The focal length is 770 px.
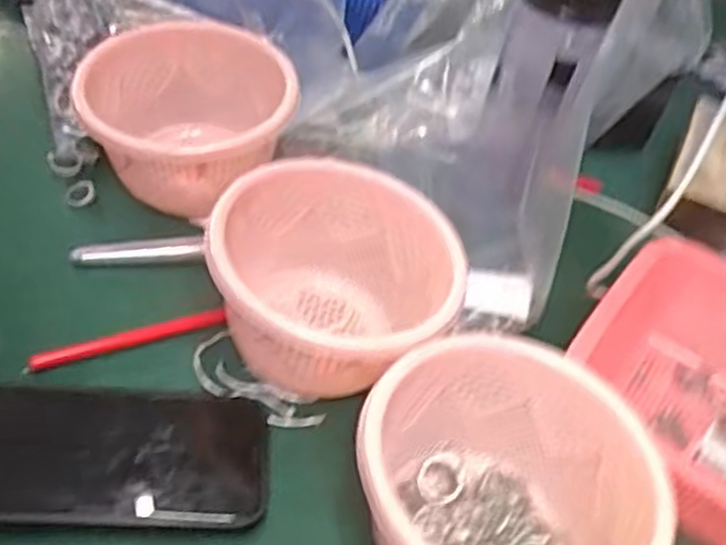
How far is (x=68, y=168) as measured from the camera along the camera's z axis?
55.3 cm

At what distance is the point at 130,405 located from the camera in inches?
16.78

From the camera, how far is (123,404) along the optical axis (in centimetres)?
42.5

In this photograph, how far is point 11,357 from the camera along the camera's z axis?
0.443 m

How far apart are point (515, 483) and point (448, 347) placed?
0.095m

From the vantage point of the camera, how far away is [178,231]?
539 mm

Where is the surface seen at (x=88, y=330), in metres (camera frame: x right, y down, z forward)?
(-0.168, 0.035, 0.470)

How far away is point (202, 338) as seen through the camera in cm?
47.9

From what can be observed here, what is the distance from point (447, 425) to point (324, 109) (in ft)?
0.882

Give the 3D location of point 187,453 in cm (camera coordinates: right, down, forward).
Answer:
(-9.4, 9.7, 41.5)

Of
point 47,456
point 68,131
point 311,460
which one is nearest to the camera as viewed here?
point 47,456

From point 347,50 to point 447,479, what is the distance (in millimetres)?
363

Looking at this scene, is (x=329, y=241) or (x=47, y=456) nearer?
(x=47, y=456)

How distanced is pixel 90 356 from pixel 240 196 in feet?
0.422

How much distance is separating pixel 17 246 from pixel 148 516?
216mm

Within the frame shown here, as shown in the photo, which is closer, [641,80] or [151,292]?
[151,292]

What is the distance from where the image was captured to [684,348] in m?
0.551

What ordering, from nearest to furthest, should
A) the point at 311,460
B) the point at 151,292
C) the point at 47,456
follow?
the point at 47,456, the point at 311,460, the point at 151,292

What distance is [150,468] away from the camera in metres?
0.401

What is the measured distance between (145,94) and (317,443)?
0.294 m

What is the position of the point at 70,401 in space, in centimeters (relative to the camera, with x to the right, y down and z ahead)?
(-15.8, 7.0, 41.7)

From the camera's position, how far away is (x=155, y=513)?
38.7cm
